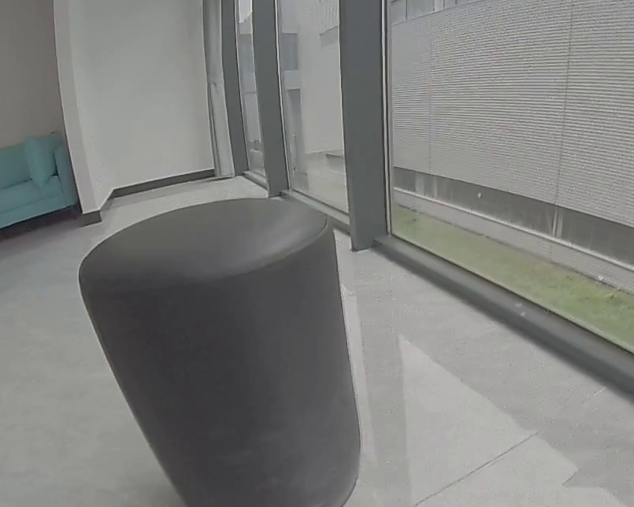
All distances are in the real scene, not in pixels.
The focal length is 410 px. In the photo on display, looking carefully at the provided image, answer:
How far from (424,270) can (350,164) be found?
0.526 metres

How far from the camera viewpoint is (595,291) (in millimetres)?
794

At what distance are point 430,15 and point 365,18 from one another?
0.315 meters

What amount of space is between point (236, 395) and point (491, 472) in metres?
0.454

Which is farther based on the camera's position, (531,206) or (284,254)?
(531,206)

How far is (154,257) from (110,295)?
58mm

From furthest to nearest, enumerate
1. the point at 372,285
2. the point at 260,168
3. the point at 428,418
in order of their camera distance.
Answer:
the point at 260,168
the point at 372,285
the point at 428,418

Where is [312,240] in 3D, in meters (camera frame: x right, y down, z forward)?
(-0.006, -0.014, 0.455)

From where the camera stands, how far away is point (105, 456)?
0.789 metres

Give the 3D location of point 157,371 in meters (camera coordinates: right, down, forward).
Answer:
(-0.172, 0.118, 0.424)

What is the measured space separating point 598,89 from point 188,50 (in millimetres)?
3588

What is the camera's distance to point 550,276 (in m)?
0.924

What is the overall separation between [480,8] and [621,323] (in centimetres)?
91.1

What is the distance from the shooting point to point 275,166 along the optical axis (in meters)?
2.847

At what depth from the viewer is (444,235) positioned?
4.434ft

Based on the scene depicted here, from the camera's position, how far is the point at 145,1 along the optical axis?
320.9cm

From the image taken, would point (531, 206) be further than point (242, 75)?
No

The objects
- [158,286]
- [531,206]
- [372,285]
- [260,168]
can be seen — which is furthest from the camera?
[260,168]

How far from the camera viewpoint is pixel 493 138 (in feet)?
3.393

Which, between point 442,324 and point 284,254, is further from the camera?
point 442,324

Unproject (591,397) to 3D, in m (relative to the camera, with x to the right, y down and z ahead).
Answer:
(0.566, 0.297, 0.679)

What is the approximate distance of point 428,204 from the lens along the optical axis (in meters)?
1.407

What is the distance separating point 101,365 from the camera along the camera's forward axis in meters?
1.141
